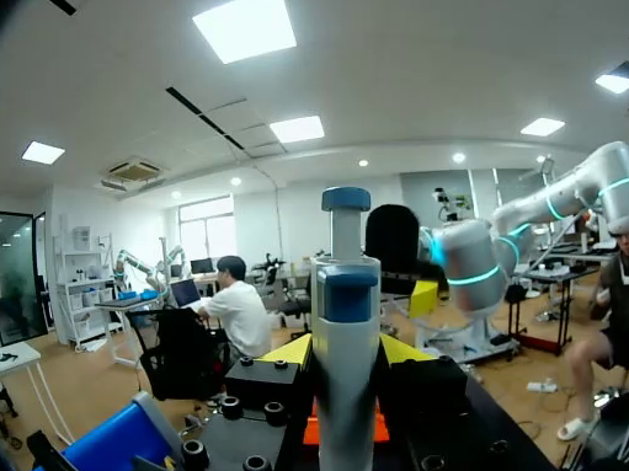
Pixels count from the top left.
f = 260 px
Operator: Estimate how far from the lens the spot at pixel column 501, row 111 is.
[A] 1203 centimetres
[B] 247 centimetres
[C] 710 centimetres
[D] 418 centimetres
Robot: B
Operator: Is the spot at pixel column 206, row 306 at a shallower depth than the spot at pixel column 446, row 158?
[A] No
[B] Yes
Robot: B
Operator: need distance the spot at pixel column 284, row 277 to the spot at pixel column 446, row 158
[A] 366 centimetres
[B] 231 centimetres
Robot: A
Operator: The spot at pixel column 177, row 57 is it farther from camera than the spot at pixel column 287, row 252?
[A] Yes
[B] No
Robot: B
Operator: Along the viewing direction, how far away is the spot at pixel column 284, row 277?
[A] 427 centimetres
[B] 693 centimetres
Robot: A
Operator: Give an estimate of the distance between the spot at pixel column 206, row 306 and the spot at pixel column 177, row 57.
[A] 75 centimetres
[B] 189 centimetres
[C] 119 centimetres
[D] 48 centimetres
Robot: B
